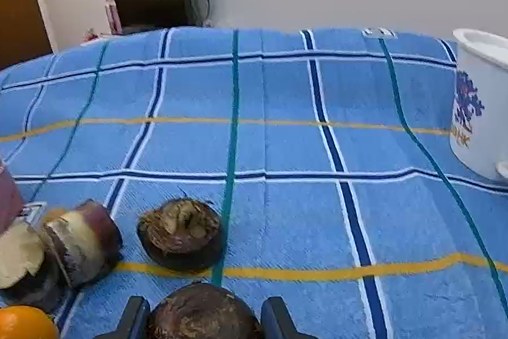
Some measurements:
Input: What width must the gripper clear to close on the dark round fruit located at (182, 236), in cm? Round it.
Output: around 4 centimetres
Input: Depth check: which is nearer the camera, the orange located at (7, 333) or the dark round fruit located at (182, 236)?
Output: the orange
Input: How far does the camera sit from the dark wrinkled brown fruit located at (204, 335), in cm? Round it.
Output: around 11 centimetres
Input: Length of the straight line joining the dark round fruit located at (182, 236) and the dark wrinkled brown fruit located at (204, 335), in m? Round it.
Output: around 0.07 metres
